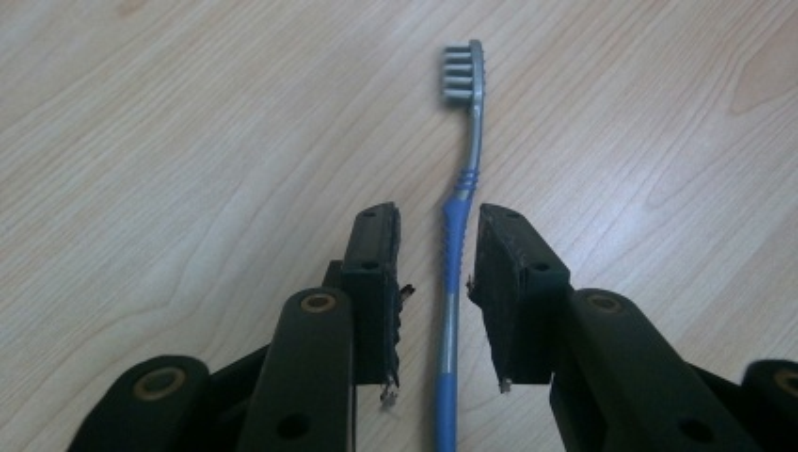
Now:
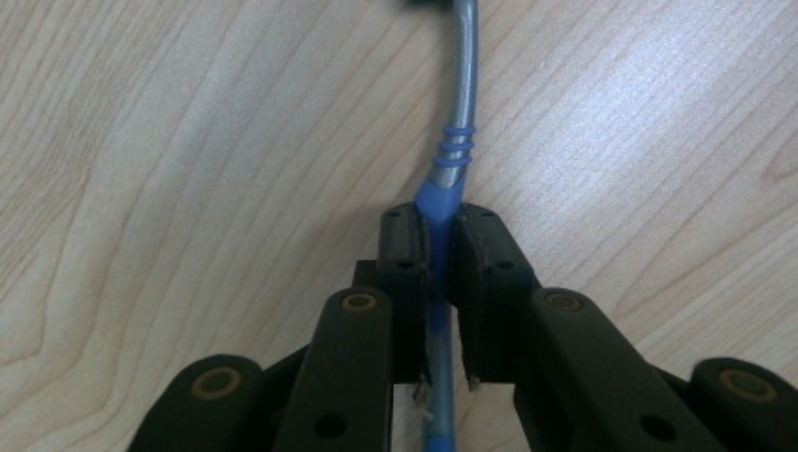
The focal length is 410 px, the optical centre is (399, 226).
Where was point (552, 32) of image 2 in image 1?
[521, 123]
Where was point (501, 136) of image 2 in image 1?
[495, 175]
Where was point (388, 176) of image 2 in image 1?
[428, 193]
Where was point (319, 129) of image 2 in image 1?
[389, 164]
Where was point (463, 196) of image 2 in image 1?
[473, 208]
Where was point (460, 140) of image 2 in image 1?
[470, 175]
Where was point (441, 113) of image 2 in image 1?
[460, 160]
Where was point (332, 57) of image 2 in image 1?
[401, 126]
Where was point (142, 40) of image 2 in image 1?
[294, 110]
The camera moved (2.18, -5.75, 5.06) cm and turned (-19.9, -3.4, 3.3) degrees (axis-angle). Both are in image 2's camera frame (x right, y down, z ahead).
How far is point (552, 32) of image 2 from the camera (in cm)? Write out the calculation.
Match in image 1: (521, 123)
Lens distortion: small
Without the rotation = (521, 123) rotated by (19.9, 3.4, -3.3) degrees = (560, -65)
Disparity in y = -65 - 32 = -97 px
Pixels from centre = -65 - 226 = -291 px
Depth = (focal length × move down - pixels from centre × move ahead) / disparity = (410 × (-5.75) - (-291) × 5.06) / (-97) = (-2357.5 - (-1472.46)) / (-97) = -885.04 / (-97) = 9.1 cm
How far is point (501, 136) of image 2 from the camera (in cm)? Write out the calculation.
Match in image 1: (495, 175)
Lens distortion: small
Without the rotation = (495, 175) rotated by (19.9, 3.4, -3.3) degrees = (526, 8)
Disparity in y = 8 - 136 = -128 px
Pixels from centre = 8 - 226 = -218 px
Depth = (focal length × move down - pixels from centre × move ahead) / disparity = (410 × (-5.75) - (-218) × 5.06) / (-128) = (-2357.5 - (-1103.08)) / (-128) = -1254.42 / (-128) = 9.8 cm
